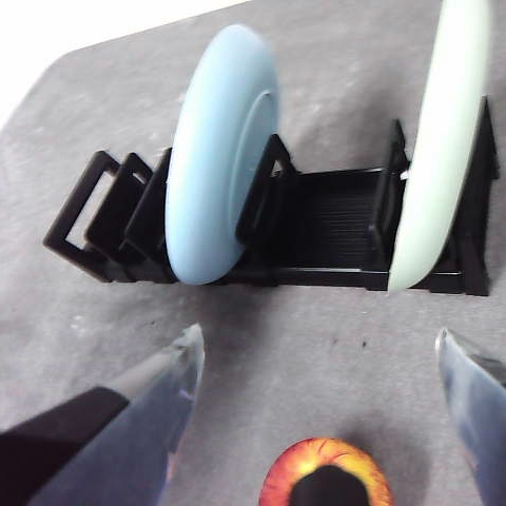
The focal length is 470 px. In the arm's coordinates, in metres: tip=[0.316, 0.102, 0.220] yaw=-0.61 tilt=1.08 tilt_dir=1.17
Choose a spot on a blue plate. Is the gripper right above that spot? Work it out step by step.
Blue plate: at (227, 121)
Where the gripper would land: (442, 497)
Offset right in the picture ≈ -0.076 m
Offset up in the picture ≈ 0.181 m
Picture right, in the arm's axes = (cos(yaw), sin(yaw)) = (cos(-0.61), sin(-0.61)) = (0.820, -0.573)
Picture up, in the arm's axes = (-sin(yaw), cos(yaw)) = (0.573, 0.820)
Move = offset right × picture right + offset up × picture up = -0.076 × (0.820, -0.573) + 0.181 × (0.573, 0.820) = (0.041, 0.192) m
New position = tip + move = (0.316, 0.102) + (0.041, 0.192) = (0.357, 0.294) m
Length of the move = √(0.041² + 0.192²) = 0.196 m
Lined up (within 0.02 m)? 0.196 ≥ 0.02, so no
